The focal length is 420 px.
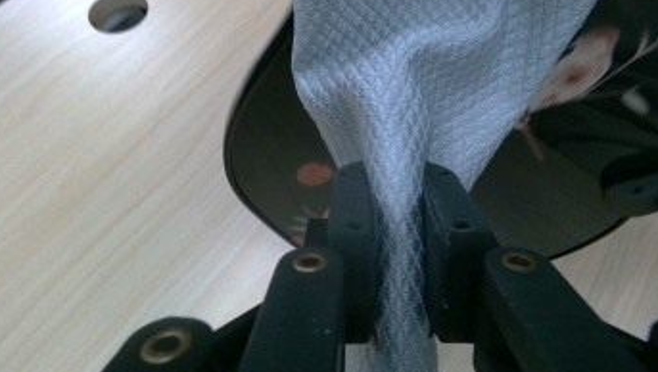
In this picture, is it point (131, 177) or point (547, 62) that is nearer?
point (547, 62)

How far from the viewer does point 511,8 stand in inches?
3.67

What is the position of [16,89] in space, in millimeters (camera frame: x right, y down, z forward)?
(-240, -75, 329)

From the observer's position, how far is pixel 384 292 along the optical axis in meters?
0.087

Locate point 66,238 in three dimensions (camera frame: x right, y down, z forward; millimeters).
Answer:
(-173, 35, 284)

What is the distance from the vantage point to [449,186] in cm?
8.6

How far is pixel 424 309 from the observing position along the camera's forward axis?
85 millimetres

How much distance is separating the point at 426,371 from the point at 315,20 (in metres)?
0.075

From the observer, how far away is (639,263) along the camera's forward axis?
27.4 cm

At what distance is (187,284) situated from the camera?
0.272 m

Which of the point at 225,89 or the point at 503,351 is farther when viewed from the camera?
the point at 225,89

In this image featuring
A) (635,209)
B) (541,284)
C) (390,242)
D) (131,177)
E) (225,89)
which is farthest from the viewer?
(225,89)

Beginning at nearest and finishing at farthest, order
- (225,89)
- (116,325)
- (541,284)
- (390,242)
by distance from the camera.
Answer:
(541,284), (390,242), (116,325), (225,89)

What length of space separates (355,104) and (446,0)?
0.031 metres

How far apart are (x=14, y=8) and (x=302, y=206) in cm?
34.0

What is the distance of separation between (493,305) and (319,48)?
63 millimetres

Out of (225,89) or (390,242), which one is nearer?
(390,242)

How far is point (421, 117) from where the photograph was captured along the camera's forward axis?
9.3cm

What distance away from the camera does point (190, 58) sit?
0.341m

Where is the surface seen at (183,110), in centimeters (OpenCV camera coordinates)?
(-11.1, -5.8, 32.2)

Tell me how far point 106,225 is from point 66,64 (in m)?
0.147

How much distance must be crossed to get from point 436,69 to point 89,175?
284 mm

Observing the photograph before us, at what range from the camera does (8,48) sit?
0.345 metres
